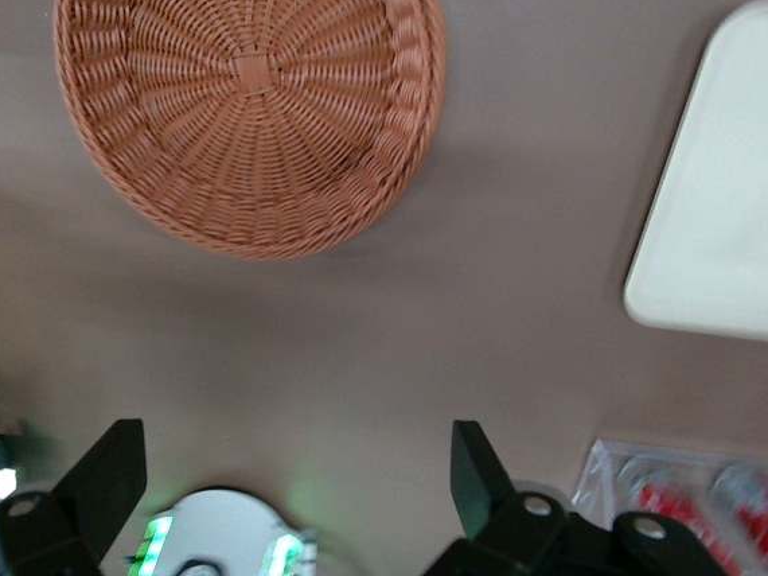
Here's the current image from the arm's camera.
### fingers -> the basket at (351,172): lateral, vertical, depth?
Right 2.3 centimeters, up 7.8 centimeters, forward 29.8 centimeters

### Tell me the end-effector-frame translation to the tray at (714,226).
Right 33.6 centimeters, up 3.3 centimeters, forward 29.1 centimeters

